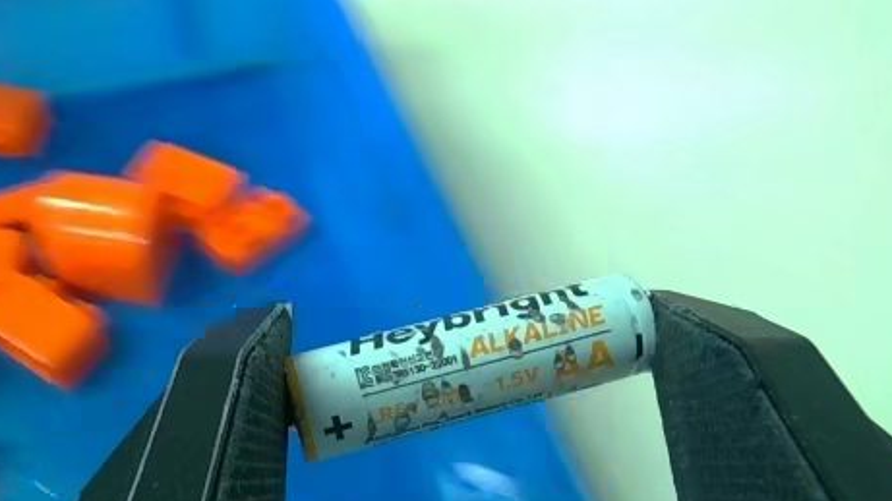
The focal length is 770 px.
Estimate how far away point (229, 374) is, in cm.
7.7
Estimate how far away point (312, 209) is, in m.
0.245
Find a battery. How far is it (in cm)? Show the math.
Pixel: (475, 360)
Edge pixels: (295, 411), (653, 314)
Apparent size = sqrt((653 - 295)**2 + (411 - 314)**2) = 371 px
Actual size ~ 4.8 cm
Depth = focal length * actual size / apparent size = 770 * 4.8 / 371 = 10.0 cm
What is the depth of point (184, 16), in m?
0.265
